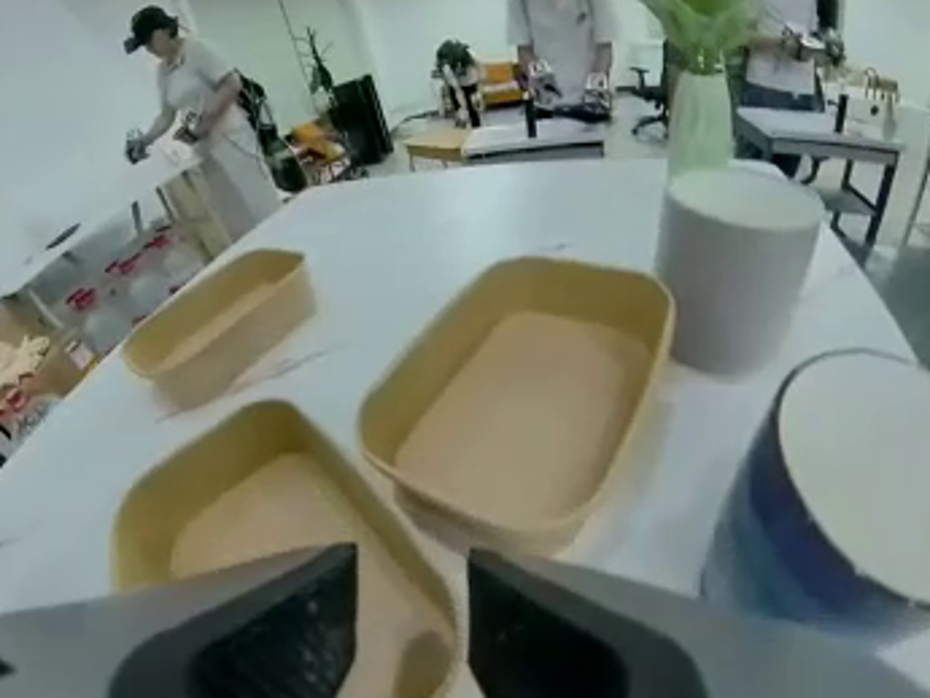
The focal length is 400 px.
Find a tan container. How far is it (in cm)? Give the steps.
Position in the image: (508, 413)
Edge pixels: (430, 326), (627, 443)
Span in pixels = √((627 − 430)² + (443 − 326)²) = 229 px
Real span ≈ 12.0 cm
Distance = focal length × real span ÷ span in pixels = 400 × 12.0 ÷ 229 = 21.0 cm
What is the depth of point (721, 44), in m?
0.217
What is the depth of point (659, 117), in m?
3.625
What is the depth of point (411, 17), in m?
4.479
